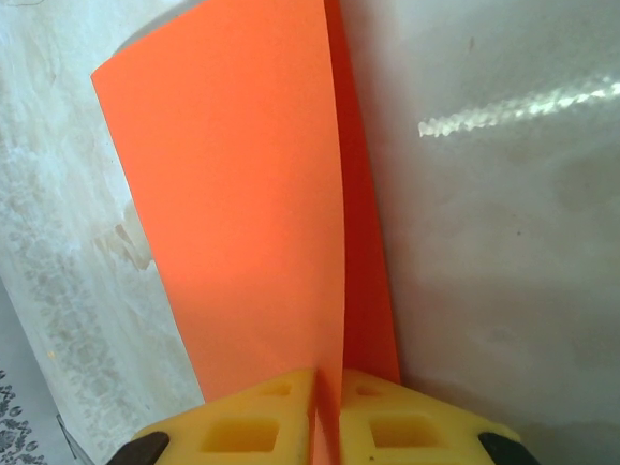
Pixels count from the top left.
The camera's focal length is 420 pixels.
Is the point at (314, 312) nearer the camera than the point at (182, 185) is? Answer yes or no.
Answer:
yes
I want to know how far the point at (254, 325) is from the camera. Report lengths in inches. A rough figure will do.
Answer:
5 inches
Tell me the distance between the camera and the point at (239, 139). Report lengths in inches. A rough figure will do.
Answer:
4 inches
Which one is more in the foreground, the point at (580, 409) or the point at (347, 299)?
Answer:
the point at (580, 409)
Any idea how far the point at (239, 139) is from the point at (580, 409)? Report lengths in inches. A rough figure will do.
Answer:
3 inches
